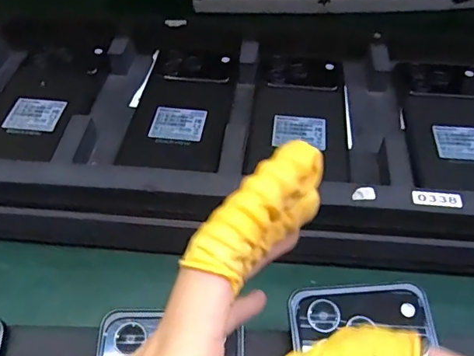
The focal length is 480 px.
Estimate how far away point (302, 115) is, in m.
0.383
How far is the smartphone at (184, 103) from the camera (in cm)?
39.1
